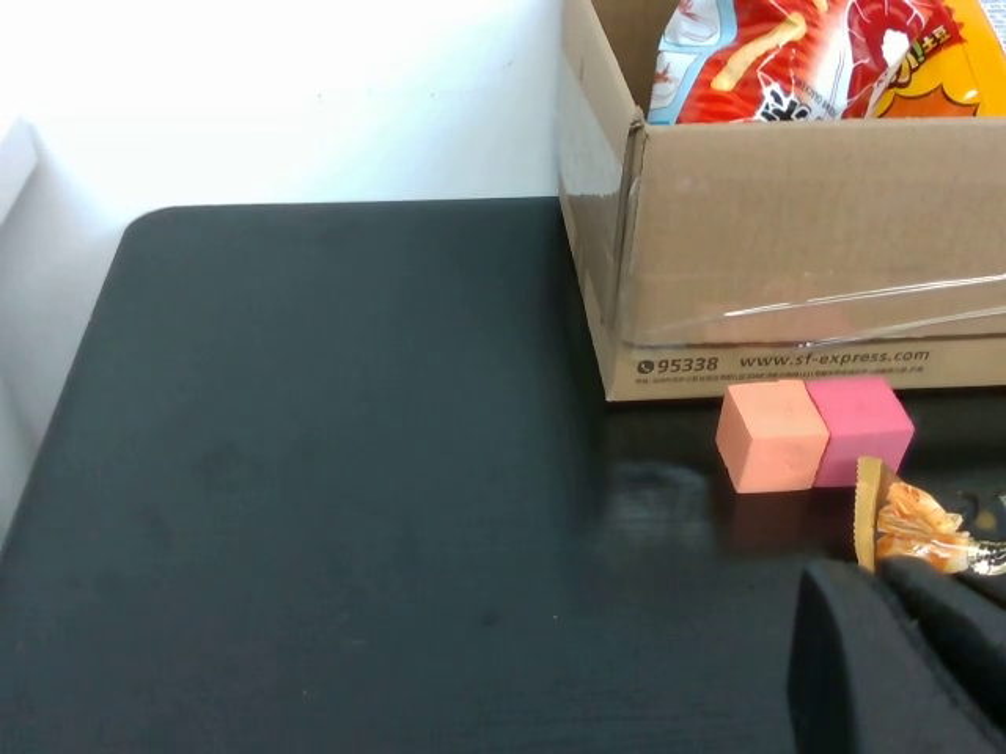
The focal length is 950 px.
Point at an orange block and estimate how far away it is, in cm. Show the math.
Location: (774, 432)
Edges: (717, 439), (827, 433)
Size in the image = sqrt((827 - 717)^2 + (439 - 433)^2) = 110 px
Real size ≈ 5.1 cm
Distance from the camera = focal length * real size / size in the image = 950 * 5.1 / 110 = 44.0 cm
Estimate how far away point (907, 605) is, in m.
0.098
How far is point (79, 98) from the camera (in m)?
0.577
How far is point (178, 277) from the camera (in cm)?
55.9
